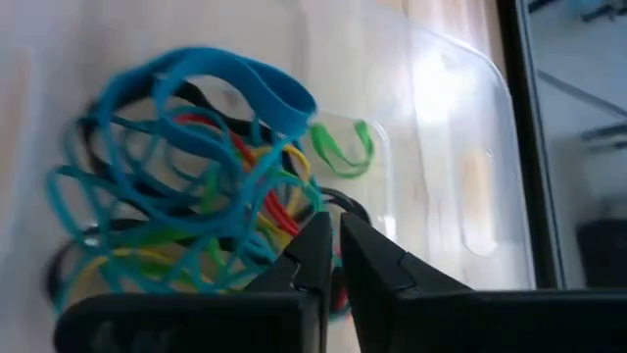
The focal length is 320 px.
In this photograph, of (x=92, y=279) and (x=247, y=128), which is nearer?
(x=92, y=279)

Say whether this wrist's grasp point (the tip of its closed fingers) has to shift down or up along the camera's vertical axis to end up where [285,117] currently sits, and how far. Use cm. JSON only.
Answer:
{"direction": "up", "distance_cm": 4.6}

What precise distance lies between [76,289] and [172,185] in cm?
5.4

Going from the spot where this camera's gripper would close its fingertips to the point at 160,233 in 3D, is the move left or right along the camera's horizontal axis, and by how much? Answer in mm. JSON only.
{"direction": "left", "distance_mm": 67}

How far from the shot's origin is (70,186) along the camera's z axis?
13.3 centimetres

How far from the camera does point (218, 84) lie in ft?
0.567

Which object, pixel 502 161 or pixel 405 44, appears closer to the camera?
pixel 405 44

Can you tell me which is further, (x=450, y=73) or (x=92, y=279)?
(x=450, y=73)

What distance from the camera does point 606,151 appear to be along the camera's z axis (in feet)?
7.894

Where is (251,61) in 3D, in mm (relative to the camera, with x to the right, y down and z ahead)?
(-29, -54, 151)

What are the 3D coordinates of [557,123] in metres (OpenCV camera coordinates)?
(1.674, -0.355, 2.147)

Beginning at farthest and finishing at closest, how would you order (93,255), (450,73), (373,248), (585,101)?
(585,101) > (450,73) > (93,255) > (373,248)

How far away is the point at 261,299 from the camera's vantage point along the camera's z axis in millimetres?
34

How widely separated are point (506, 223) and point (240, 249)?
0.256m

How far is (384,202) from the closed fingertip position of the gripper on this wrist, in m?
0.113

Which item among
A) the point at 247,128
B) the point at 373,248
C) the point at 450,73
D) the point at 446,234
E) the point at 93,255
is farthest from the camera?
the point at 450,73

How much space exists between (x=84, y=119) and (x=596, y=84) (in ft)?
11.297

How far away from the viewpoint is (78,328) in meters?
0.034

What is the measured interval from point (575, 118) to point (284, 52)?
2.842m

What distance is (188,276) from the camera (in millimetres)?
122

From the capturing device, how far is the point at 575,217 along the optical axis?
2.023 metres

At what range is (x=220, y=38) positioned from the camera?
7.03 inches

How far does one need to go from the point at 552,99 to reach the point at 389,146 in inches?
100.50

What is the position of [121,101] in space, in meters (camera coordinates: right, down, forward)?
(-0.080, -0.031, 0.133)

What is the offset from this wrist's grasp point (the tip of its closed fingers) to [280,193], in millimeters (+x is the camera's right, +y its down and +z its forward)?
(-25, -10, 35)

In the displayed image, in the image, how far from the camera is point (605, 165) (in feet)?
7.714

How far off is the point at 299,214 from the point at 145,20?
125 mm
